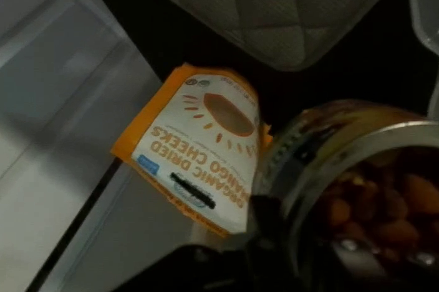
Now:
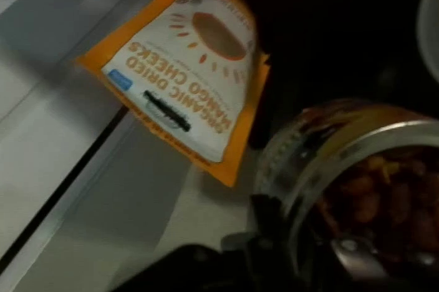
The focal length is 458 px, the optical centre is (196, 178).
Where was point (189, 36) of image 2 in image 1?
[204, 117]
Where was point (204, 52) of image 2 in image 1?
[219, 132]
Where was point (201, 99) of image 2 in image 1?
[221, 177]
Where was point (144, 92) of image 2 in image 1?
[171, 174]
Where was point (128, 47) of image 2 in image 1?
[151, 132]
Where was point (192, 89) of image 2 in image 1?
[213, 168]
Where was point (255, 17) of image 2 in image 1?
[257, 93]
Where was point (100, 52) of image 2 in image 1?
[127, 139]
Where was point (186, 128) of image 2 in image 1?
[211, 206]
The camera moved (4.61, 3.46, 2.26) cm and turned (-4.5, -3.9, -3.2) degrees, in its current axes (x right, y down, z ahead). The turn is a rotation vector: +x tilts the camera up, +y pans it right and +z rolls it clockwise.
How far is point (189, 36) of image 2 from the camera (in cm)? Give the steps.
Same point in image 1: (204, 117)
Lens distortion: small
With the camera's turn undone = (204, 117) rotated by (4.5, 3.9, 3.2) degrees = (240, 81)
Disparity in x = 240 - 189 = 51 px
Pixels from centre = 240 - 196 = 44 px
Depth = (focal length * move right - pixels from centre * move ahead) / disparity = (458 * 4.61 - 44 * 2.26) / 51 = (2111.38 - 99.44) / 51 = 2011.94 / 51 = 39.4 cm
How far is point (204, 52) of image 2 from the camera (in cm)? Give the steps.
Same point in image 1: (219, 132)
Lens distortion: small
With the camera's turn undone = (219, 132) rotated by (4.5, 3.9, 3.2) degrees = (254, 97)
Disparity in x = 254 - 204 = 50 px
Pixels from centre = 254 - 196 = 58 px
Depth = (focal length * move right - pixels from centre * move ahead) / disparity = (458 * 4.61 - 58 * 2.26) / 50 = (2111.38 - 131.08) / 50 = 1980.3 / 50 = 39.6 cm
